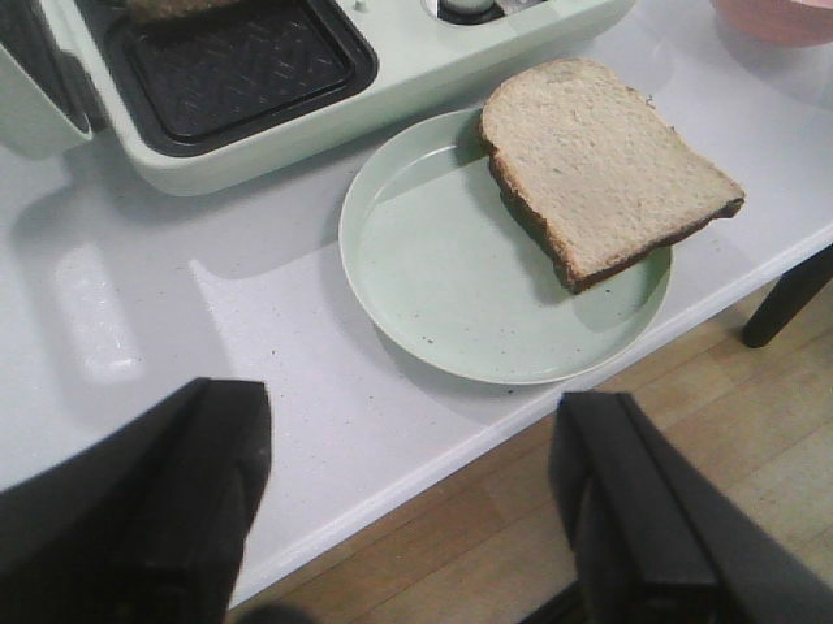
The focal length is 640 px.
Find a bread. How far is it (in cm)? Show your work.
Position in the image: (600, 181)
Edges: (508, 203), (665, 125)
Size in pixels = √((665 - 508)² + (203 - 125)²) = 175 px
Actual size ≈ 10.5 cm
Depth = focal length × actual size / size in pixels = 640 × 10.5 / 175 = 38.4 cm
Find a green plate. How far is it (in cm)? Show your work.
Position in the image: (447, 273)
Edges: (361, 171), (615, 356)
Size in pixels = √((615 - 361)² + (356 - 171)²) = 314 px
Actual size ≈ 17.6 cm
Depth = focal length × actual size / size in pixels = 640 × 17.6 / 314 = 35.9 cm
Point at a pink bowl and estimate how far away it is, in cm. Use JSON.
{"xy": [785, 22], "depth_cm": 41.8}
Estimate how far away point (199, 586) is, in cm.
7.5
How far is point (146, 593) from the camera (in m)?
0.073
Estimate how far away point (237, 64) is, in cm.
37.0
